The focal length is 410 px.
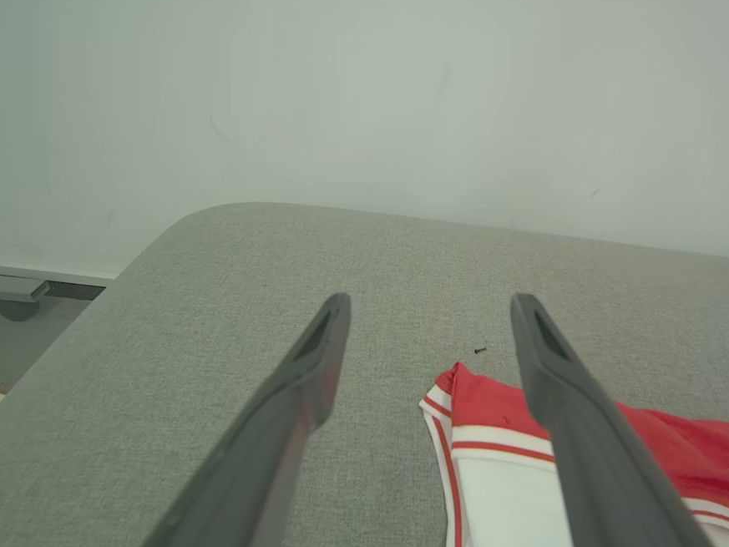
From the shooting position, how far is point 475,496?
0.653ft

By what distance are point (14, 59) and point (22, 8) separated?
73 mm

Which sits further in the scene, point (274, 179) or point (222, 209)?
point (274, 179)

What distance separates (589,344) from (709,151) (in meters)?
0.467

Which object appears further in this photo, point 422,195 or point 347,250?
point 422,195

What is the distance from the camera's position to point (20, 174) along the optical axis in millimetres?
697

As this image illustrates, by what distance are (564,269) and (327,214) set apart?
0.857ft

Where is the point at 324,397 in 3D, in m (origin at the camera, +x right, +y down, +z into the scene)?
(-0.008, 0.027, 0.090)

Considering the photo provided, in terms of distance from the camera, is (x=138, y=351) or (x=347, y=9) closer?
(x=138, y=351)

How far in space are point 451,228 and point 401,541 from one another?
31.5 cm

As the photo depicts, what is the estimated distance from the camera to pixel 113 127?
2.069 feet

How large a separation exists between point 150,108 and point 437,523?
63.5 cm

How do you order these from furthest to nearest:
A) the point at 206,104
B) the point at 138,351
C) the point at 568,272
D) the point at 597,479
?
the point at 206,104 > the point at 568,272 > the point at 138,351 > the point at 597,479

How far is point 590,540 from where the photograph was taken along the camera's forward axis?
0.058m

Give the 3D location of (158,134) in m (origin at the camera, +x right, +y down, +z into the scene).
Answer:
(-0.297, -0.202, 0.627)

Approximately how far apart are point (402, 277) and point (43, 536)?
0.270 m

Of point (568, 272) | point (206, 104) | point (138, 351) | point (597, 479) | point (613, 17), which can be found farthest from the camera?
point (206, 104)

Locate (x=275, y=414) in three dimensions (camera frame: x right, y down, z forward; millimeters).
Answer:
(-16, 26, 78)

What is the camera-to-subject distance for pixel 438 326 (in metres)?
0.311

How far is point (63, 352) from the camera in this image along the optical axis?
31.7cm

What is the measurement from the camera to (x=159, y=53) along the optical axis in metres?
0.561

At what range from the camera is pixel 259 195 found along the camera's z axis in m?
0.660

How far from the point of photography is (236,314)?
32.9 centimetres
